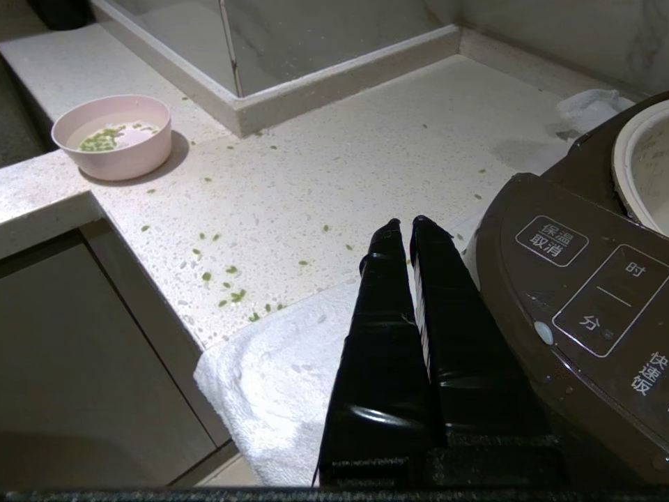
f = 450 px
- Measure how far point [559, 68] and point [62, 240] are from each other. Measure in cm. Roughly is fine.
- 67 cm
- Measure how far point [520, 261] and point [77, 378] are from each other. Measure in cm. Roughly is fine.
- 69 cm
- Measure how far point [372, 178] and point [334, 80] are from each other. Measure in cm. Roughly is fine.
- 19 cm
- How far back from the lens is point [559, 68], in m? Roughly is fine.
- 0.61 m
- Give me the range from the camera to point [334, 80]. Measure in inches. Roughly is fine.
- 24 in
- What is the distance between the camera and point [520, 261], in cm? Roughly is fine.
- 15 cm
